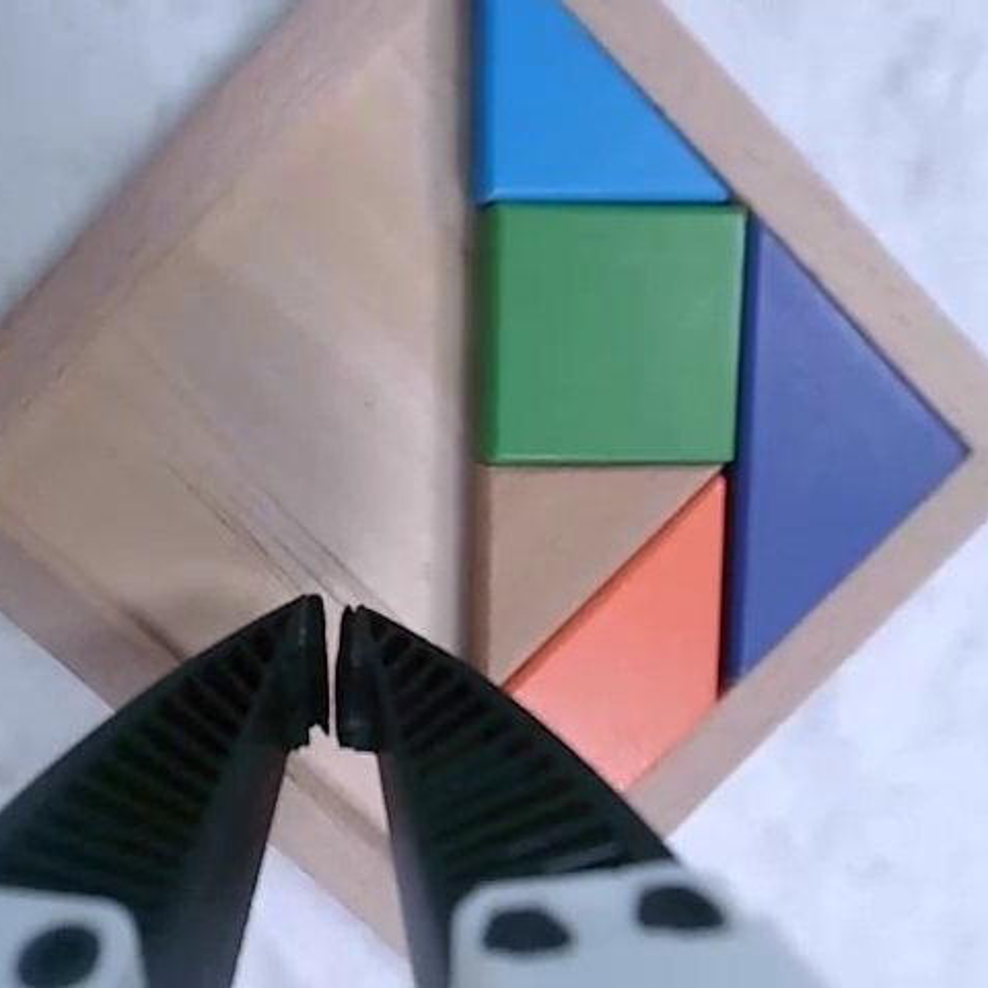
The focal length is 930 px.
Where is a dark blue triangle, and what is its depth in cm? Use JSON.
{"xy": [832, 443], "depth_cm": 13.2}
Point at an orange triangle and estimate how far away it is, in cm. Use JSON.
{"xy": [628, 649], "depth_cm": 13.3}
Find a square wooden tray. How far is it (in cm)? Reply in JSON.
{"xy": [204, 412], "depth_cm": 13.2}
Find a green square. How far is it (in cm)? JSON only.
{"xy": [608, 330], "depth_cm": 12.7}
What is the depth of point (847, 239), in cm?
12.9
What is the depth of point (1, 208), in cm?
12.8
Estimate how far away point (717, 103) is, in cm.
12.6
